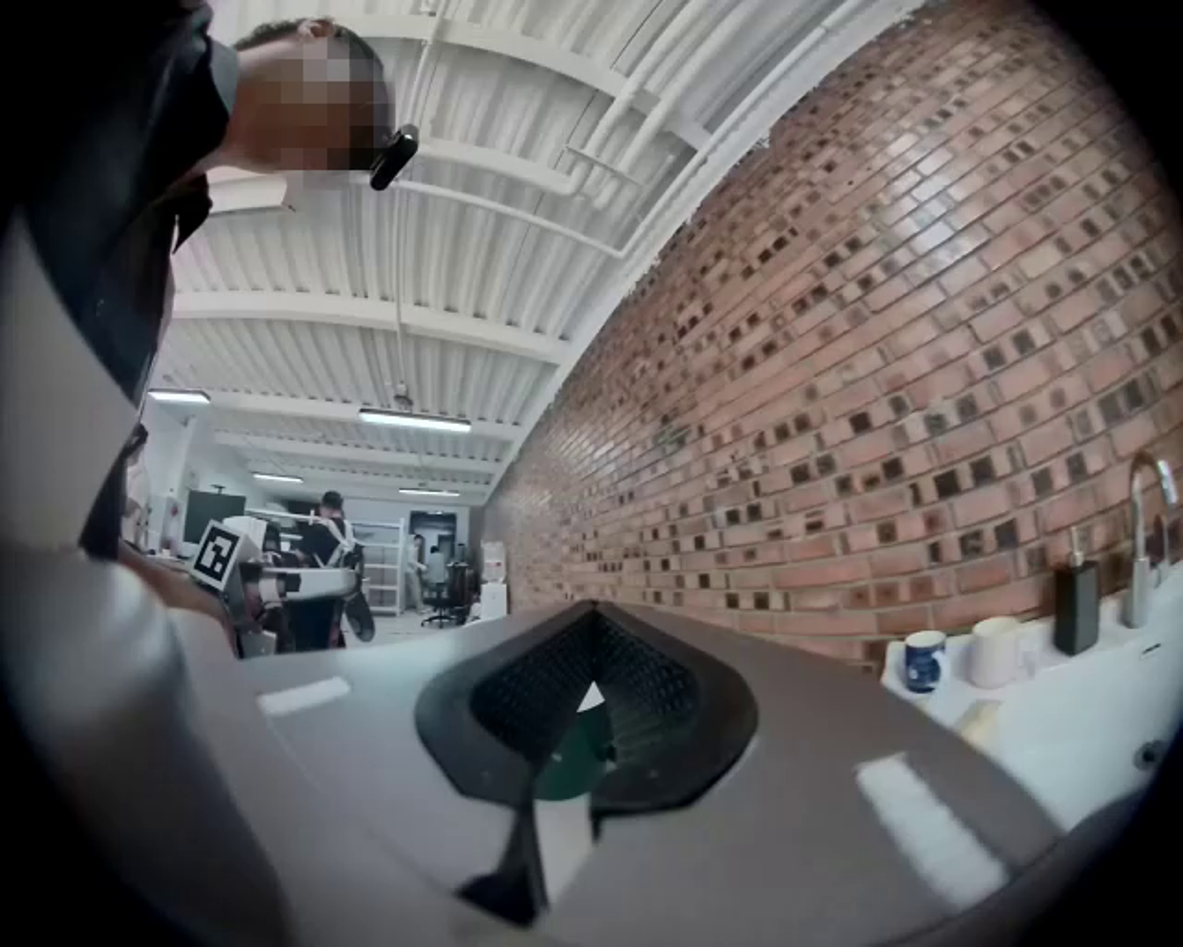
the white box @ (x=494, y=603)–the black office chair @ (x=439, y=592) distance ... 113.8 cm
